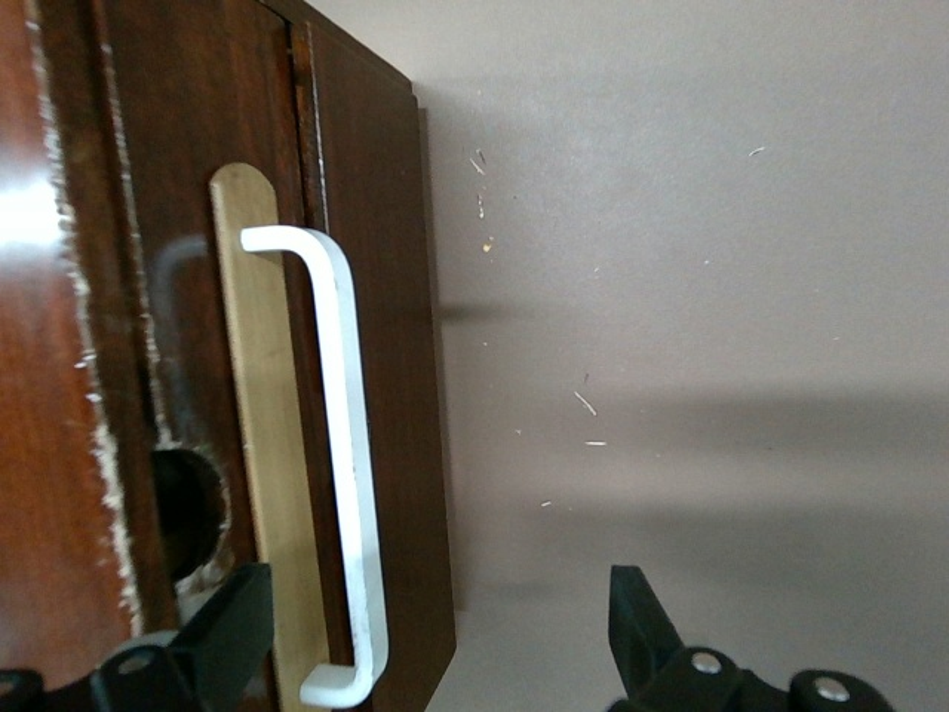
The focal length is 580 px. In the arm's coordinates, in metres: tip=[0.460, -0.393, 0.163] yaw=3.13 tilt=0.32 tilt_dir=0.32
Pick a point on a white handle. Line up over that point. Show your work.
White handle: pixel (334, 686)
Going straight down, the gripper lands at: (551, 416)
Gap right in the picture ~ -0.045 m
Gap up in the picture ~ -0.055 m
Picture right, in the arm's axes = (cos(yaw), sin(yaw)) = (cos(3.13), sin(3.13)) = (-1.000, 0.012)
Picture up, in the arm's axes = (-sin(yaw), cos(yaw)) = (-0.012, -1.000)
Move = gap right * picture right + gap up * picture up = -0.045 * (-1.000, 0.012) + (-0.055) * (-0.012, -1.000) = (0.046, 0.054) m
Target = tip + move = (0.460, -0.393) + (0.046, 0.054) = (0.506, -0.339) m
Length of the move = sqrt(0.046**2 + 0.054**2) = 0.071 m
Lined up to begin with (within 0.02 m)? 0.071 >= 0.02, so no
